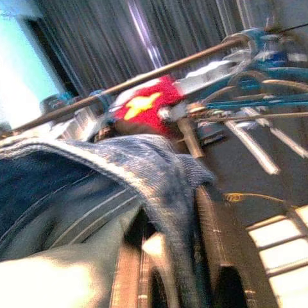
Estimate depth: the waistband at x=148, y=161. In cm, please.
approx. 8.6 cm
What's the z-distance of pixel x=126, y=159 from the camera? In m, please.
approx. 0.087 m
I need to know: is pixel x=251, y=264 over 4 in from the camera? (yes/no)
no
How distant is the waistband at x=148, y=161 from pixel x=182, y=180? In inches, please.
approx. 0.5 in
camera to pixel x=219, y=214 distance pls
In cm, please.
approx. 7.6 cm
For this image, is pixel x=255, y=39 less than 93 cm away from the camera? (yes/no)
yes
